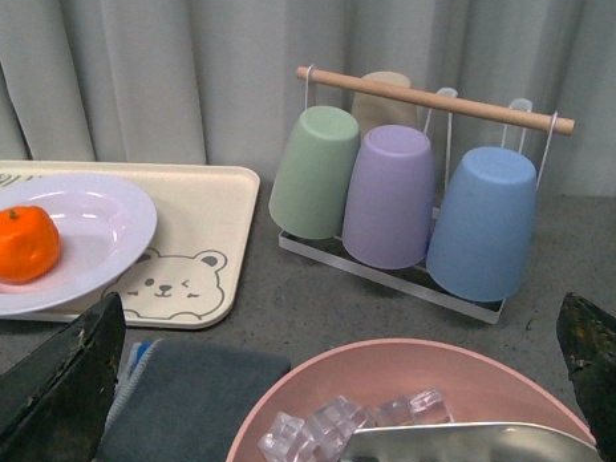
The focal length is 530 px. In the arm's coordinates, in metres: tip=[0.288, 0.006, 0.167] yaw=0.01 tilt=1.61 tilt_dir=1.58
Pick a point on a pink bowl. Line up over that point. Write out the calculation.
Pink bowl: at (300, 393)
Going straight down, the gripper lands: below the image
Offset right in the image ≈ -0.006 m
Offset up in the image ≈ 0.138 m
Image right, in the arm's axes = (cos(yaw), sin(yaw)) = (cos(0.01), sin(0.01)) = (1.000, 0.010)
Image up, in the arm's axes = (-sin(yaw), cos(yaw)) = (-0.010, 1.000)
Move = offset right × image right + offset up × image up = -0.006 × (1.000, 0.010) + 0.138 × (-0.010, 1.000) = (-0.007, 0.138) m
Goal = tip + move = (0.288, 0.006) + (-0.007, 0.138) = (0.281, 0.144) m
Distance to move = √((-0.007)² + 0.138²) = 0.138 m
Lined up before moving (within 0.02 m)? 0.138 ≥ 0.02, so no
